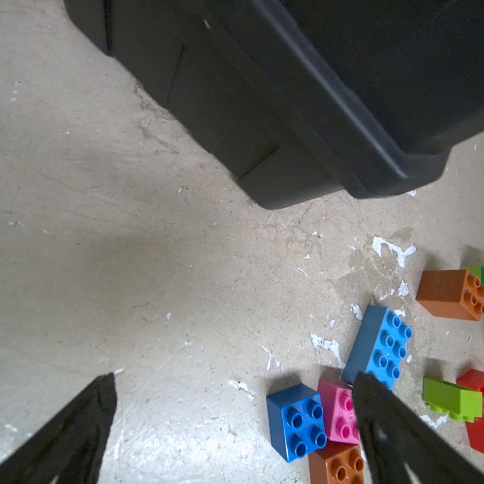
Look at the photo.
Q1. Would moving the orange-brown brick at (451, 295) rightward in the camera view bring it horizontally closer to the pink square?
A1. no

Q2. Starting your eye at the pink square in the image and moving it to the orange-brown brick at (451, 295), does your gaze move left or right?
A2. right

